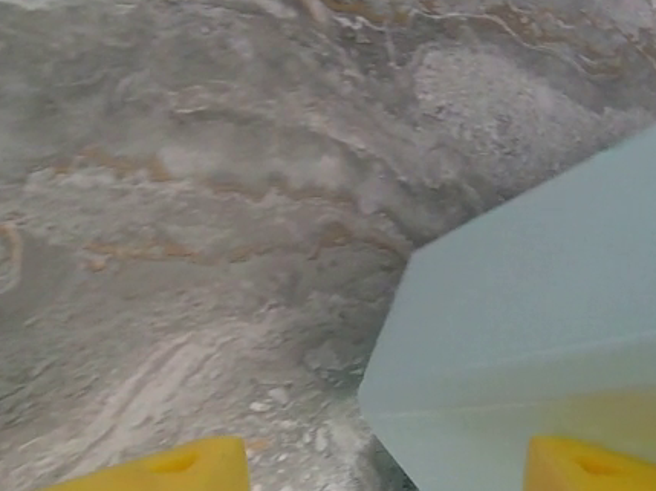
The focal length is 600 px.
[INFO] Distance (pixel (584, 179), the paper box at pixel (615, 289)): 3.1 cm
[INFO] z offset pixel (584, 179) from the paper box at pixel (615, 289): 2.4 cm
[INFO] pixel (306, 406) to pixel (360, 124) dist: 8.3 cm
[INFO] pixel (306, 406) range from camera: 15.7 cm
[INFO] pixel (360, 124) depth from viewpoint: 18.0 cm
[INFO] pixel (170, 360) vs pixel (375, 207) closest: Pixel (170, 360)
